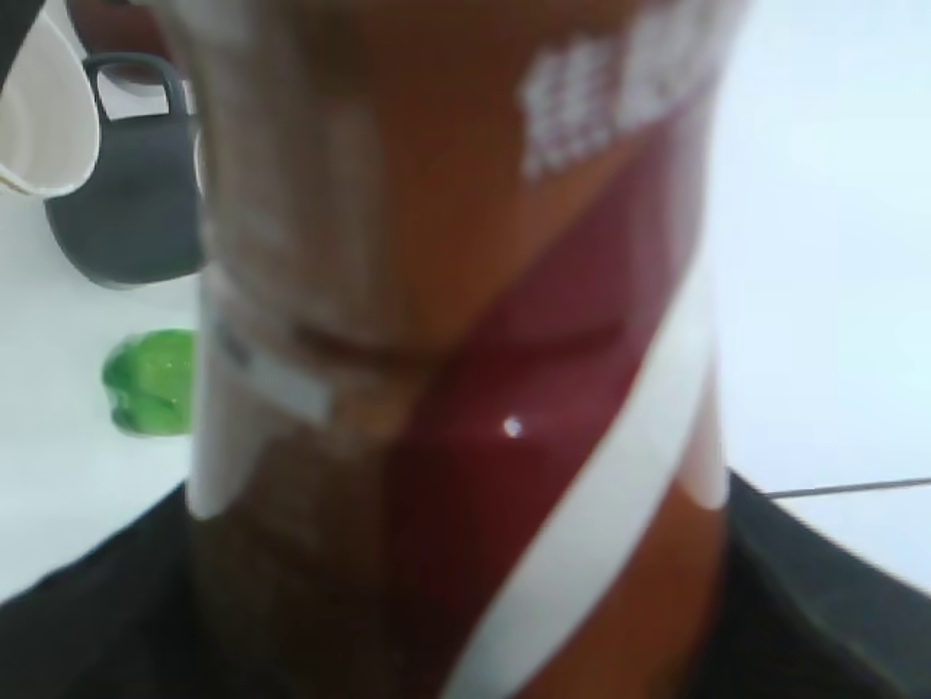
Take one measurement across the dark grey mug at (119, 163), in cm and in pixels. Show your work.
Real size ~ 12.1 cm
Edge pixels: (113, 54), (126, 285)
Size in the image = sqrt((126 - 113)**2 + (285 - 54)**2) = 231 px
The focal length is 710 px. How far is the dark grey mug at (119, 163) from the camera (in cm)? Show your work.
Distance = focal length * real size / size in the image = 710 * 12.1 / 231 = 37.2 cm
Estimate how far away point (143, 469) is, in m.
0.400
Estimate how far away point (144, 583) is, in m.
0.074
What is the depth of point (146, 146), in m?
0.349
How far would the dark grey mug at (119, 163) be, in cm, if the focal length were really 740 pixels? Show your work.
Distance = focal length * real size / size in the image = 740 * 12.1 / 231 = 38.8 cm
